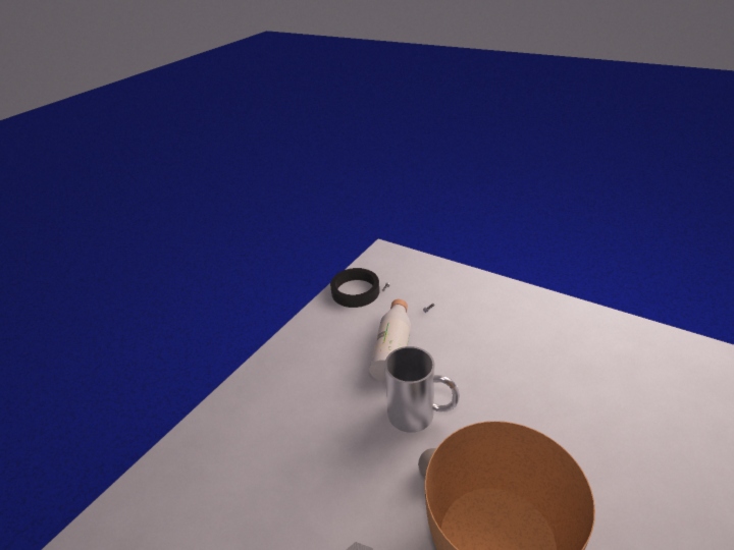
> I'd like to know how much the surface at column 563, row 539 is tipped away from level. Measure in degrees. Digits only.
73
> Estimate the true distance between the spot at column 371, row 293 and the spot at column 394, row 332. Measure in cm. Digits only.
15.0
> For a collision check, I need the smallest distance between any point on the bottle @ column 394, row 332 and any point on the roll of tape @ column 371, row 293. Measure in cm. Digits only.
5.5
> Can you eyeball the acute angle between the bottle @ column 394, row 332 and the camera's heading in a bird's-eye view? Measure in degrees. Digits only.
13
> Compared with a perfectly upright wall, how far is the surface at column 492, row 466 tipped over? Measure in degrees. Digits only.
13
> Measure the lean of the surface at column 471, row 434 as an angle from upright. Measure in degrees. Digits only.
1
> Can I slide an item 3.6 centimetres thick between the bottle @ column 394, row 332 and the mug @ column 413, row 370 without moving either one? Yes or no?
no
